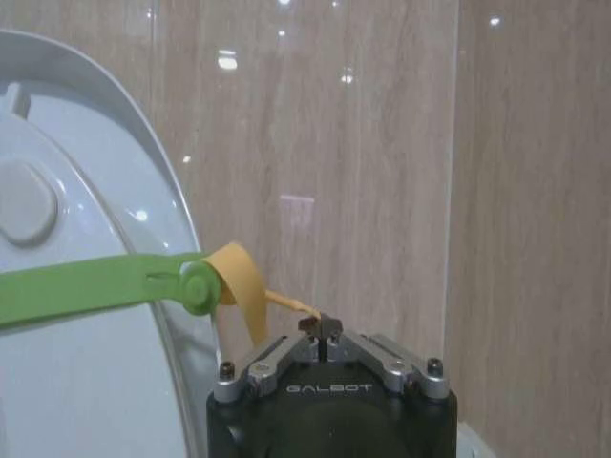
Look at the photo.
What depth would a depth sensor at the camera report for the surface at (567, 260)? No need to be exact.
29 cm
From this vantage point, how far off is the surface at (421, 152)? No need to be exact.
50 cm
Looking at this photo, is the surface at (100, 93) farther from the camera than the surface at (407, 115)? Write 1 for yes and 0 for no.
0
